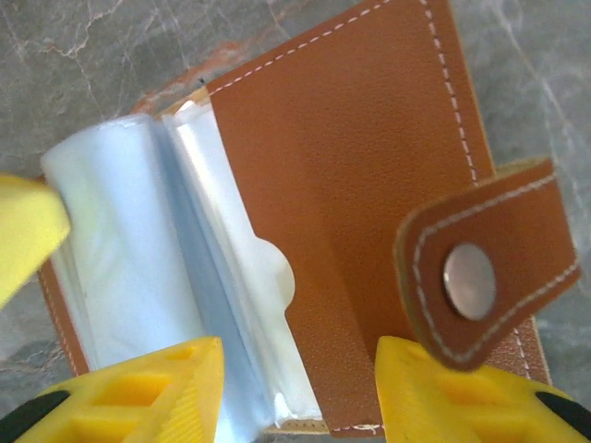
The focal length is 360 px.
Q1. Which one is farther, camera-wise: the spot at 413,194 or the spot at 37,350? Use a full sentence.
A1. Of the spot at 413,194 and the spot at 37,350, the one sitting further away is the spot at 37,350.

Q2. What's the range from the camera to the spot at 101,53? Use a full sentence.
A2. The range from the camera to the spot at 101,53 is 11.1 cm.

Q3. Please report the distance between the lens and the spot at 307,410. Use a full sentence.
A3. The estimated depth of the spot at 307,410 from the camera is 10.5 cm.

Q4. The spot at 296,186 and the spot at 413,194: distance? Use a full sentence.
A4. The straight-line distance between the spot at 296,186 and the spot at 413,194 is 2.8 cm.

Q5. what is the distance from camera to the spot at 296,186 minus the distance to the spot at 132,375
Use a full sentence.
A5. The camera's distance to the spot at 296,186 is greater than its distance to the spot at 132,375 by 2.0 cm.

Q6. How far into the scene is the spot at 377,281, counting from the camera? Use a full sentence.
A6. The spot at 377,281 is at a depth of 8.8 cm.

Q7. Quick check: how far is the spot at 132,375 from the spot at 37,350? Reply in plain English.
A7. Straight-line distance, the spot at 132,375 to the spot at 37,350: 13.0 cm.

